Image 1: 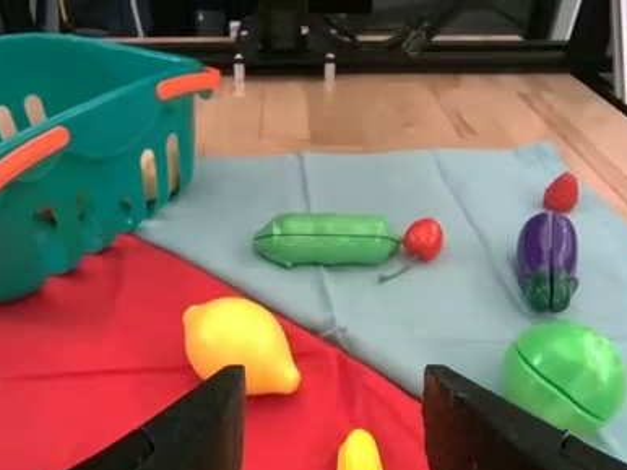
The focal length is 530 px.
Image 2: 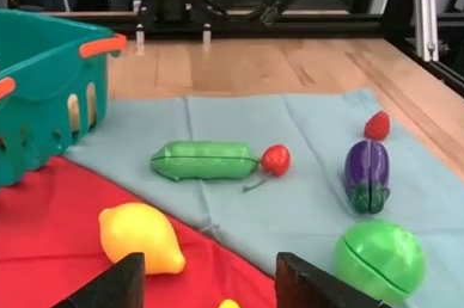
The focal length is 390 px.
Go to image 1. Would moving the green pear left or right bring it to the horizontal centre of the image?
Left.
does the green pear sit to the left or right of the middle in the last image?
Right.
